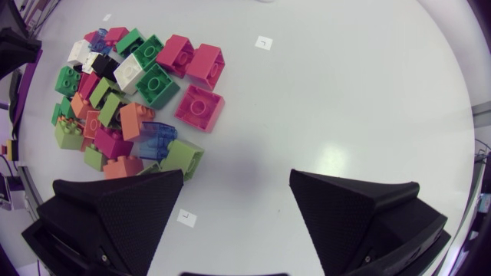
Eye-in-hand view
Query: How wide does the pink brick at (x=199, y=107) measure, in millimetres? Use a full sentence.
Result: Side to side, the width of the pink brick at (x=199, y=107) is about 35 millimetres.
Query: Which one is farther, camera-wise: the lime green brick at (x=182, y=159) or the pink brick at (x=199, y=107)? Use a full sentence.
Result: Of the lime green brick at (x=182, y=159) and the pink brick at (x=199, y=107), the one sitting further away is the pink brick.
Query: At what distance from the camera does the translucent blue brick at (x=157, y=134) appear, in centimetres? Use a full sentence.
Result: The translucent blue brick at (x=157, y=134) appears at a camera distance of 13.1 centimetres.
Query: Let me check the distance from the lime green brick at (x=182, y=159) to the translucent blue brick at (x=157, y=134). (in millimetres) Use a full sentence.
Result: The lime green brick at (x=182, y=159) and the translucent blue brick at (x=157, y=134) sit about 29 millimetres from each other.
